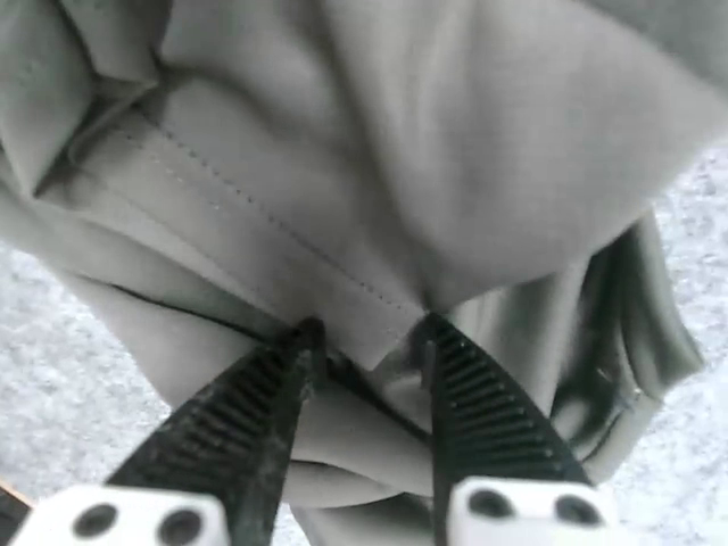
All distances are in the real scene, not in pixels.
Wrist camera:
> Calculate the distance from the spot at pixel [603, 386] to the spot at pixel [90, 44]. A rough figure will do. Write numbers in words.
fifteen centimetres
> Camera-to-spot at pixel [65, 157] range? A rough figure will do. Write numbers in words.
eleven centimetres
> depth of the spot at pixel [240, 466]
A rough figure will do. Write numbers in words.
nine centimetres
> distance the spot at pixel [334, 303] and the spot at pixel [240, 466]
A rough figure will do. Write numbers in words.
six centimetres
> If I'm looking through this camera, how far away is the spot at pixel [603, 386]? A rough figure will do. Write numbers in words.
fifteen centimetres
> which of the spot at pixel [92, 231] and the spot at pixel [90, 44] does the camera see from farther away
the spot at pixel [92, 231]
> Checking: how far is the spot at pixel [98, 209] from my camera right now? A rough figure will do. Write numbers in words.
twelve centimetres
